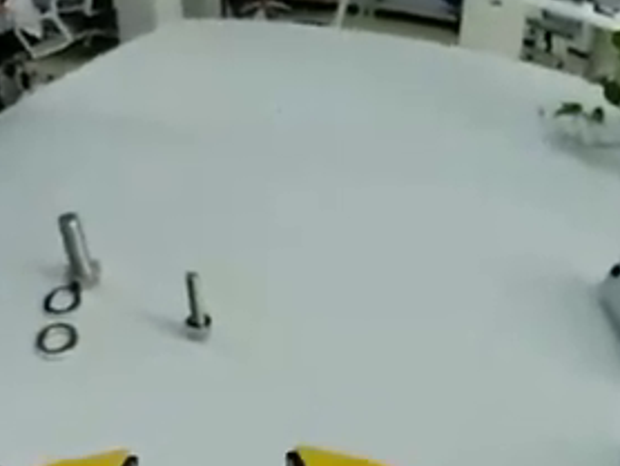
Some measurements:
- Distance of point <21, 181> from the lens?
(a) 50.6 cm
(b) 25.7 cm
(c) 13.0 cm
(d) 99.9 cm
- (a) 50.6 cm
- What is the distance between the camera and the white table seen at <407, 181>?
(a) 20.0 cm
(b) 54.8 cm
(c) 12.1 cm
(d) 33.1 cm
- (b) 54.8 cm
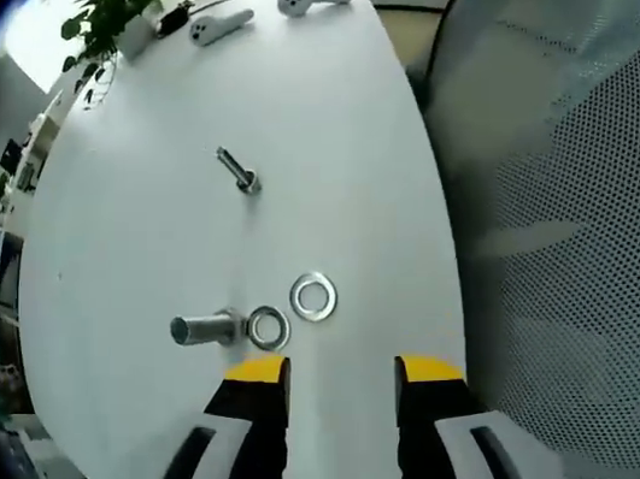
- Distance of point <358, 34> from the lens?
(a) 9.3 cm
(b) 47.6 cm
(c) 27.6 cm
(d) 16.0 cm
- (c) 27.6 cm
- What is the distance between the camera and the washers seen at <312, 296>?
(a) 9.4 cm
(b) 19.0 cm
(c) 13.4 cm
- (b) 19.0 cm
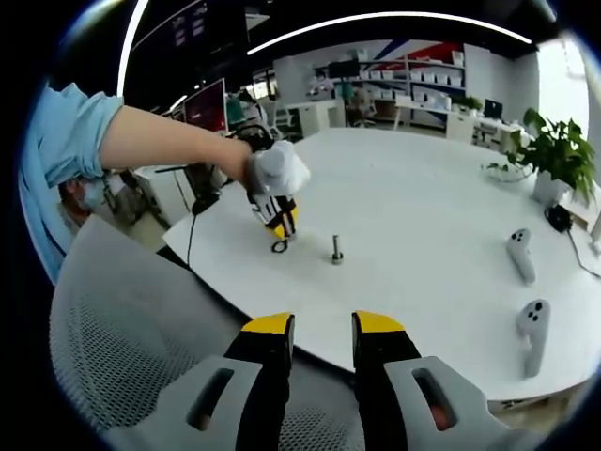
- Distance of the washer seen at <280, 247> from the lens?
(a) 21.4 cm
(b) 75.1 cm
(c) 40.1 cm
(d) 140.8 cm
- (c) 40.1 cm
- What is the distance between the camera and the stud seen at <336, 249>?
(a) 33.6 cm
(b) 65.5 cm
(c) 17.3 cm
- (a) 33.6 cm
